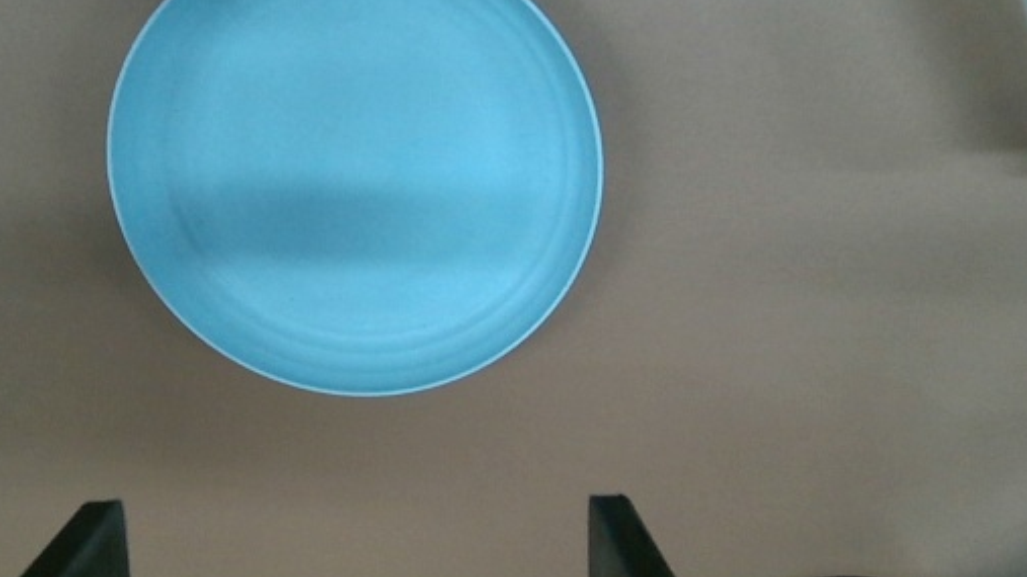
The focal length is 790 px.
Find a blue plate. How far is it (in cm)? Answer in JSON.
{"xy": [355, 136], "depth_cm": 33.1}
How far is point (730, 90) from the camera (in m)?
0.316
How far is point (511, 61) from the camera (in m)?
0.314
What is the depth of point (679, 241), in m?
0.342
